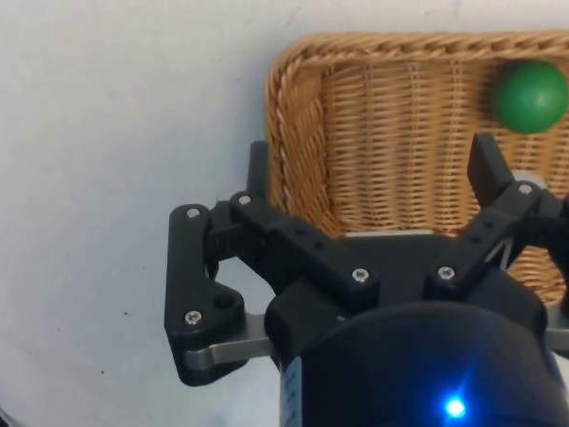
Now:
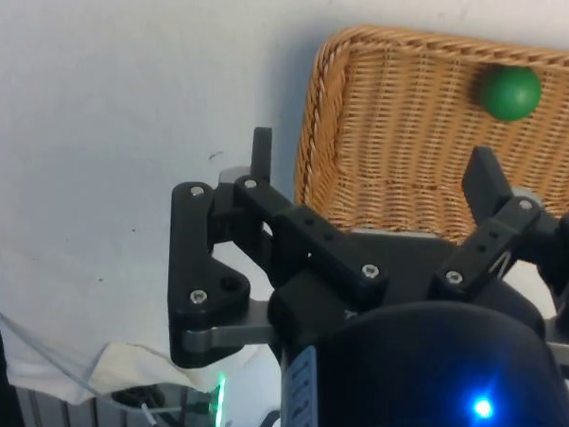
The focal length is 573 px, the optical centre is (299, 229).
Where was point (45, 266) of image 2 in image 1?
[43, 361]
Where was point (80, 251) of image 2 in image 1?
[75, 341]
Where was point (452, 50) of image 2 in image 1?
[434, 49]
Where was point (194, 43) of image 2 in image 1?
[146, 93]
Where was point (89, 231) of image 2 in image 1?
[79, 318]
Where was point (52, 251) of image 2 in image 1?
[46, 344]
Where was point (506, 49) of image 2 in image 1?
[506, 38]
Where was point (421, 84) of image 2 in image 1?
[417, 103]
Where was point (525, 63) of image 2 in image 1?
[535, 53]
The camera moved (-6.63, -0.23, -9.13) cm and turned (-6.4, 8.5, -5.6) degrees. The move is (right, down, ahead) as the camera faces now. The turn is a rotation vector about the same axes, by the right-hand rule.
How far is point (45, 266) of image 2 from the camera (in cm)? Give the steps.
In image 1: (43, 361)
Lens distortion: small
With the camera's turn undone = (43, 361) rotated by (6.4, -8.5, 5.6) degrees = (-71, 272)
Parallax in x = -71 - 45 = -116 px
Pixels from centre = -71 - 299 = -370 px
Depth = (focal length * move right - pixels from centre * move ahead) / parallax = (573 * (-6.63) - (-370) * (-9.13)) / (-116) = (-3798.99 - 3378.1) / (-116) = -7177.09 / (-116) = 61.9 cm
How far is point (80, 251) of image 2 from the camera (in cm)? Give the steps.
In image 1: (75, 341)
Lens distortion: small
With the camera's turn undone = (75, 341) rotated by (6.4, -8.5, 5.6) degrees = (-33, 254)
Parallax in x = -33 - 80 = -113 px
Pixels from centre = -33 - 299 = -332 px
Depth = (focal length * move right - pixels from centre * move ahead) / parallax = (573 * (-6.63) - (-332) * (-9.13)) / (-113) = (-3798.99 - 3031.16) / (-113) = -6830.15 / (-113) = 60.4 cm
